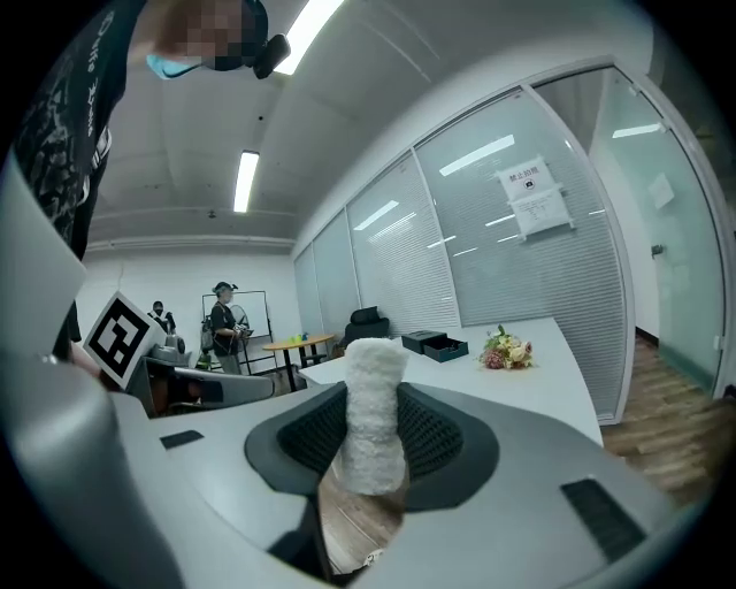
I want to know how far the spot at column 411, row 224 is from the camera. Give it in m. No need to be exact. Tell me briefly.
The camera is 1.5 m from the spot at column 411, row 224.
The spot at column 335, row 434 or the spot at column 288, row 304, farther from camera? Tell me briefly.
The spot at column 288, row 304 is more distant.
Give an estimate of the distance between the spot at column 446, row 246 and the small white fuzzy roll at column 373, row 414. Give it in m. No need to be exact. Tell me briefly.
roughly 1.4 m
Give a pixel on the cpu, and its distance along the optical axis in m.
I can't see the cpu here.
